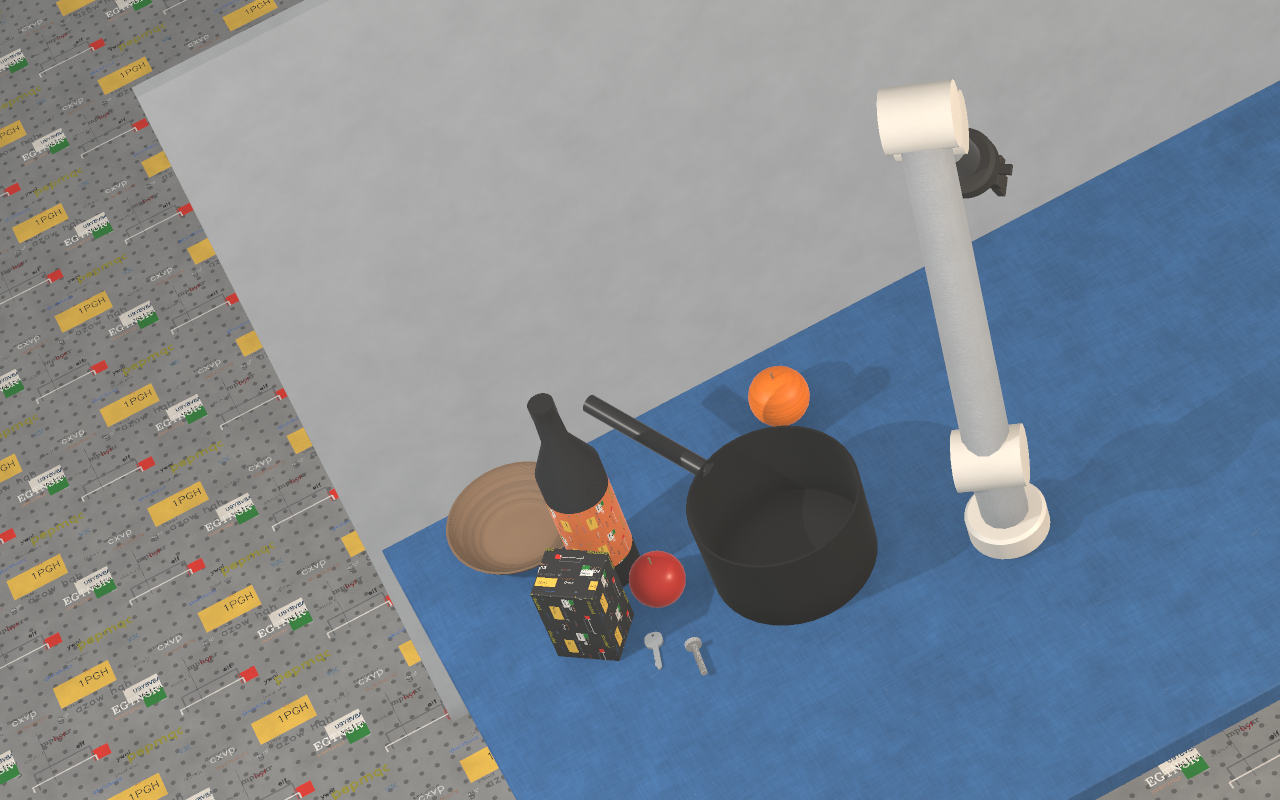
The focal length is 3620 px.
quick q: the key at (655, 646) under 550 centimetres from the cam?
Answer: yes
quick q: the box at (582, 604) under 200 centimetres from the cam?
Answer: no
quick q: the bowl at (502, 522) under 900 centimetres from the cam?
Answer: yes
